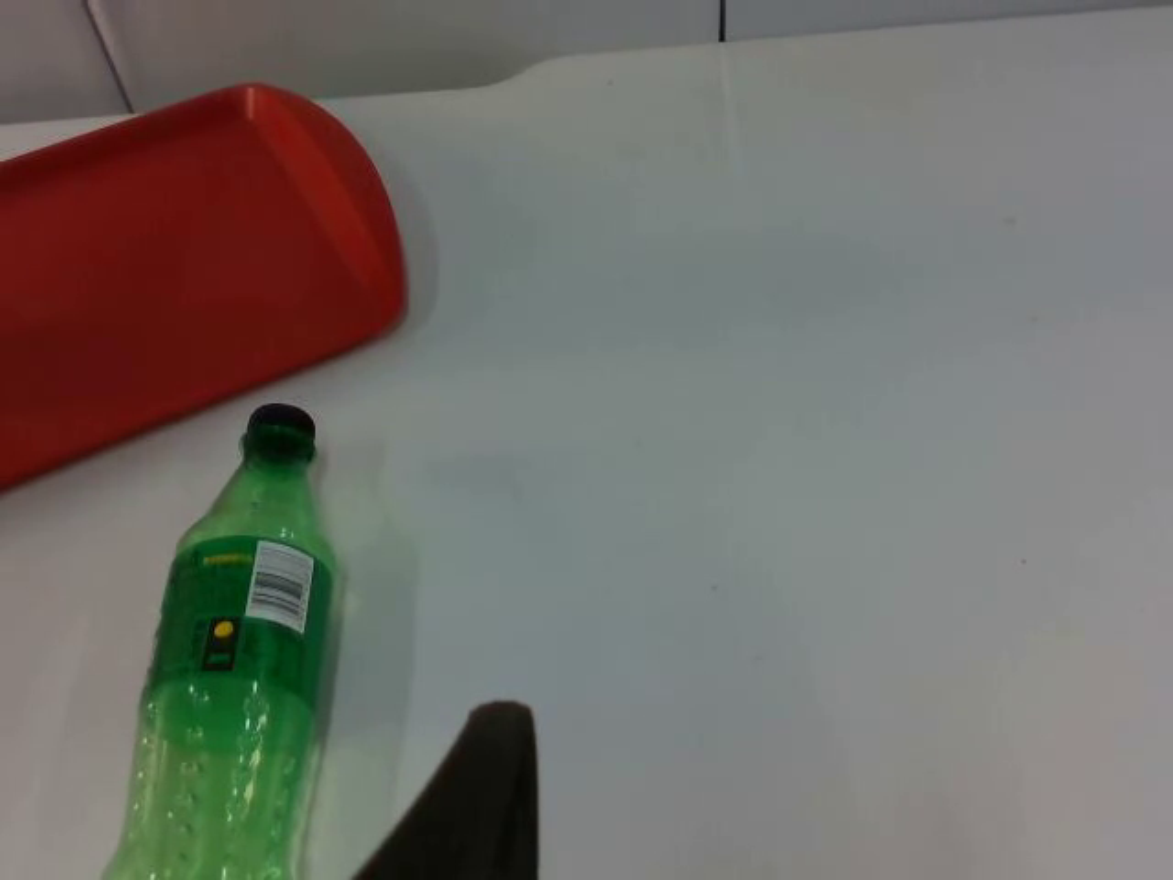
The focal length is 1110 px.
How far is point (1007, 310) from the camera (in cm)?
55.3
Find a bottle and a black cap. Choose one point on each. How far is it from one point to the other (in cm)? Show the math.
Bottle: at (226, 750), depth ≈ 37.8 cm
Black cap: at (279, 431), depth ≈ 47.8 cm
Difference across the image ≈ 11.1 cm
Depth difference = 47.8 − 37.8 = 10.0 cm
Total distance = √(difference across the image² + depth difference²) = √(11.1² + 10.0²) = 14.9 cm
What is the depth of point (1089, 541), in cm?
46.3
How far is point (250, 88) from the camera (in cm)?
69.8
